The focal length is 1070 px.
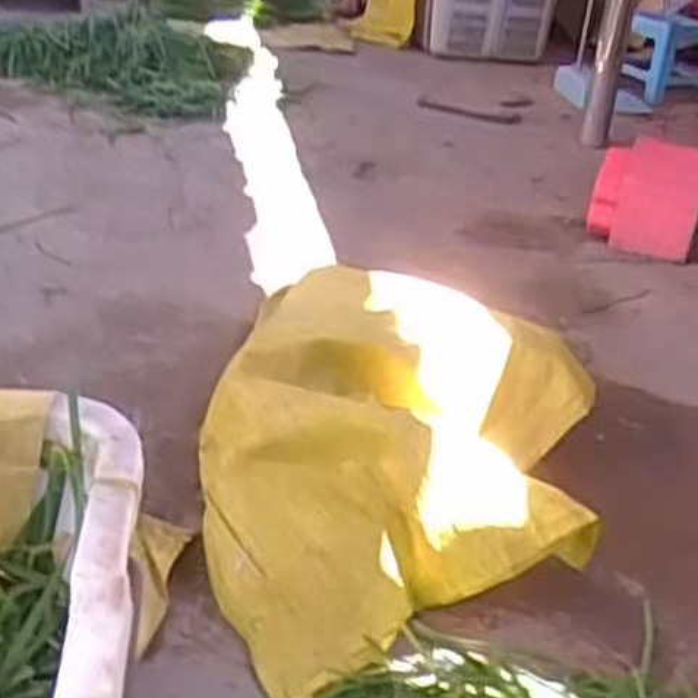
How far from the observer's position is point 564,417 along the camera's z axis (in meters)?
1.249

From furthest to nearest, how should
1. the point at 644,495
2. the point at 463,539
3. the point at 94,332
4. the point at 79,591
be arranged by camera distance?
the point at 94,332, the point at 644,495, the point at 463,539, the point at 79,591

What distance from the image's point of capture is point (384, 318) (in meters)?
1.262

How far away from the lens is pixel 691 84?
2.733 meters

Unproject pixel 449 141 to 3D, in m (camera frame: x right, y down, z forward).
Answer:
(0.207, -0.425, 2.196)

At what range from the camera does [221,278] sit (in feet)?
5.304

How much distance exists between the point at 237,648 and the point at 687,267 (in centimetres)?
117.0

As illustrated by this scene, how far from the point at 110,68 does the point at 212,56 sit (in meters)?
0.224

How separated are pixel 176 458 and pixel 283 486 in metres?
0.199

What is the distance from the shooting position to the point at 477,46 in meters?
2.690

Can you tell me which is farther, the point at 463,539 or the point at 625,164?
the point at 625,164

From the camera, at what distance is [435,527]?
1042mm

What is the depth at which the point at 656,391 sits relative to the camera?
57.60 inches

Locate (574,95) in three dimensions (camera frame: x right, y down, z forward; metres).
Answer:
(0.531, -0.596, 2.521)

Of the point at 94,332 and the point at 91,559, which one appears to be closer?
the point at 91,559

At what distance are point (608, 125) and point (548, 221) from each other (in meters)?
0.644

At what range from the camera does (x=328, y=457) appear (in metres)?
1.054

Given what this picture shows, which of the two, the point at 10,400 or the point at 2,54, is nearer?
the point at 10,400

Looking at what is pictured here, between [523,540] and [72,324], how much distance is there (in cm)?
75.7

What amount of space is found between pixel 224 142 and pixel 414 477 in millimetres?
1259

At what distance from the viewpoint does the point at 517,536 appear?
1.045 m

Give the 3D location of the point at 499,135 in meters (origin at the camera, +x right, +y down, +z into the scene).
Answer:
(0.310, -0.439, 2.203)

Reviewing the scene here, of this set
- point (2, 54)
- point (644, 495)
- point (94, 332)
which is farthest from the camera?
point (2, 54)
